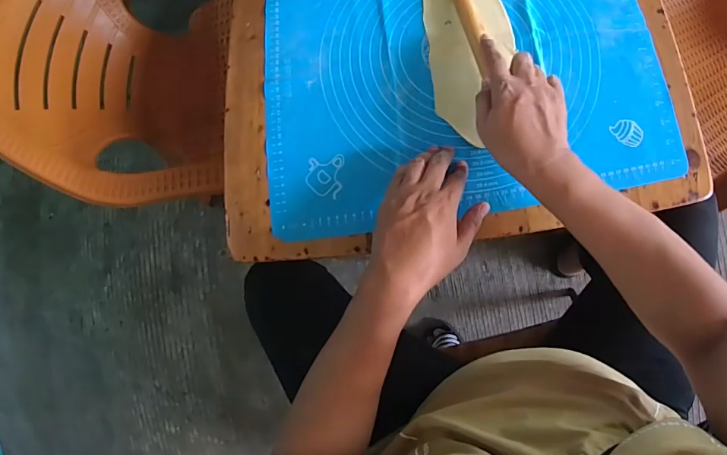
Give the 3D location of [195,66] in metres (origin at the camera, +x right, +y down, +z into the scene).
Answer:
(-0.385, -0.336, 0.950)

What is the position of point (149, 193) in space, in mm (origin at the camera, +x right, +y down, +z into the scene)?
(-363, -42, 731)

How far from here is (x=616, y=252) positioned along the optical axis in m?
0.367

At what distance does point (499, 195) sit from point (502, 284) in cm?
61.1

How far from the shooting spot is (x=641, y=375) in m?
0.442

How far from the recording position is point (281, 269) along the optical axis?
27.72 inches

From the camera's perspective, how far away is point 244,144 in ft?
1.816

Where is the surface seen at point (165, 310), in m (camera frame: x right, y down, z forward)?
(-0.555, 0.247, 1.213)

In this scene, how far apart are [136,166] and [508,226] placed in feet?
3.609

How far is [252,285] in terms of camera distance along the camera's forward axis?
0.694 metres

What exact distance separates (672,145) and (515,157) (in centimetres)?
22.8

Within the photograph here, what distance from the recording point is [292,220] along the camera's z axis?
0.532m

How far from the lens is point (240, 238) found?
0.545 m

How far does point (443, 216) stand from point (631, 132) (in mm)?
253

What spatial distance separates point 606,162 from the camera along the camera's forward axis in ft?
1.556

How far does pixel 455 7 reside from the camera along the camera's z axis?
509 millimetres
